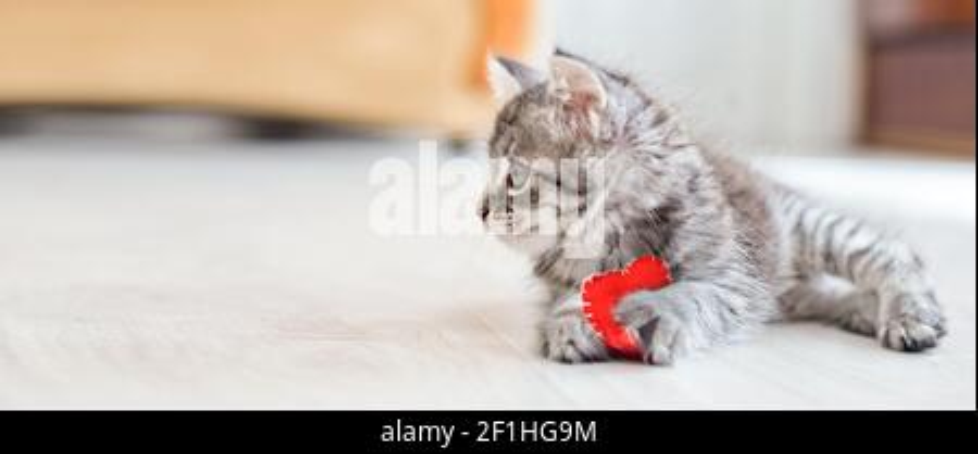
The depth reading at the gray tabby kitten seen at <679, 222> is 109.2 centimetres.
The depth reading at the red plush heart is 107.3 centimetres.
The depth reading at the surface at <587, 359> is 106.9 centimetres.
